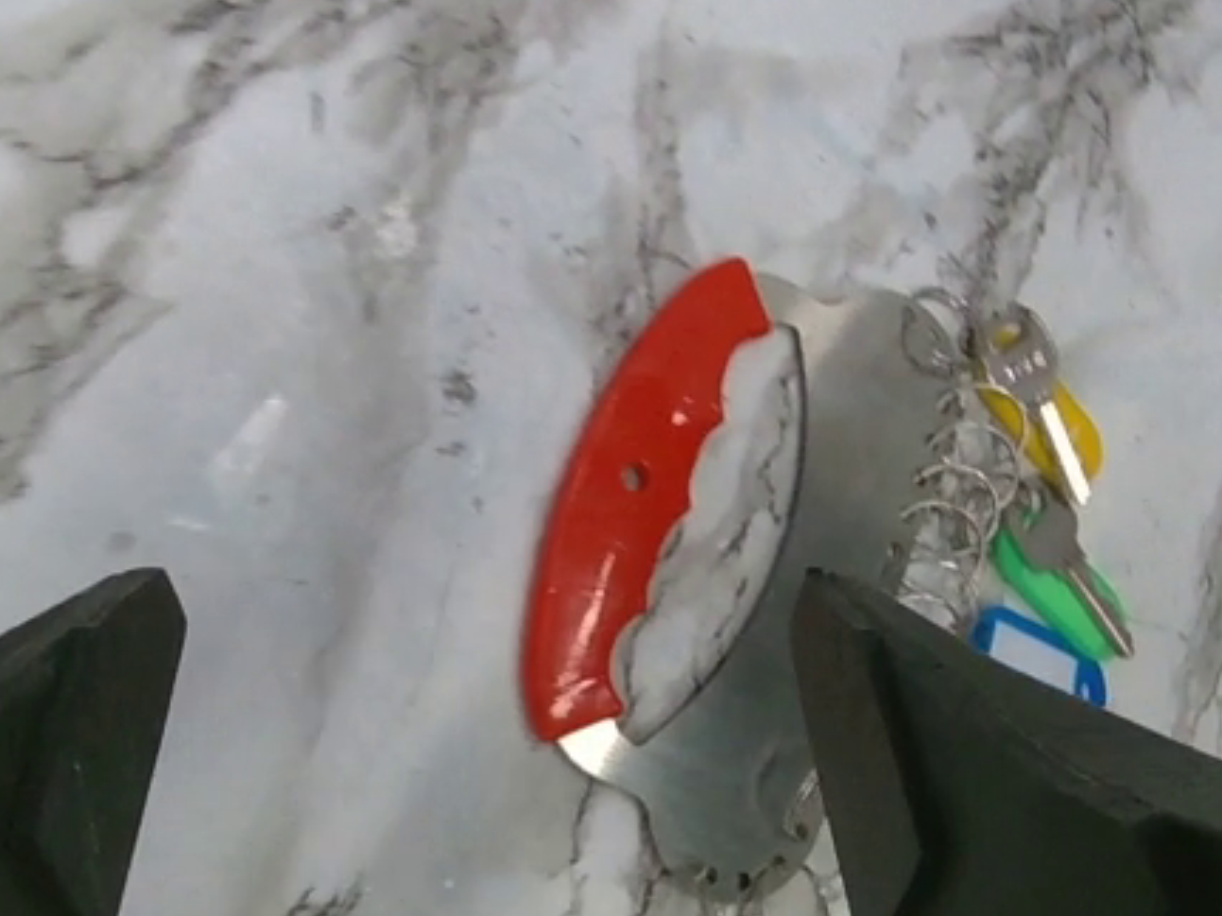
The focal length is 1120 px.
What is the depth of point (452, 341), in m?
0.239
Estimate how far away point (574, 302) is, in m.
0.250
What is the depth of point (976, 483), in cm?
28.4
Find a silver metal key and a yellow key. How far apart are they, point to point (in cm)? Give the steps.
Silver metal key: pixel (1044, 531), depth ≈ 28.9 cm
Yellow key: pixel (1007, 409), depth ≈ 29.0 cm
Difference across the image ≈ 3.3 cm
Depth difference = 29.0 − 28.9 = 0.1 cm
Total distance = √(difference across the image² + depth difference²) = √(3.3² + 0.1²) = 3.3 cm
